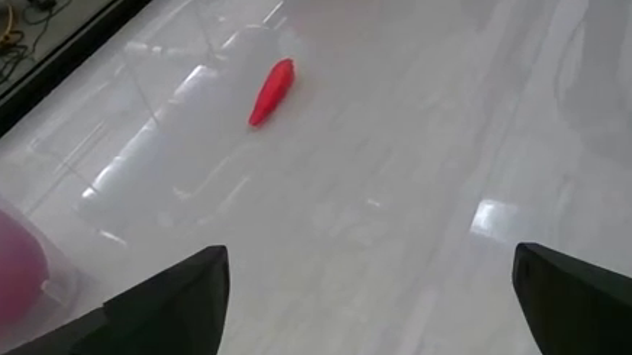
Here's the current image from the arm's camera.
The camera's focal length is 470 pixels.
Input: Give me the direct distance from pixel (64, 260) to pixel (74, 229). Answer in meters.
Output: approx 0.029 m
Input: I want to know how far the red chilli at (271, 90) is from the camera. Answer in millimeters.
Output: 328 mm.
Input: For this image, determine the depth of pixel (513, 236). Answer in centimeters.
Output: That's 22.9 cm.
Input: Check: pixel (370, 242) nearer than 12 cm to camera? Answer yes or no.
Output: No.
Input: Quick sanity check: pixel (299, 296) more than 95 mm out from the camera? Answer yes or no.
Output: Yes.
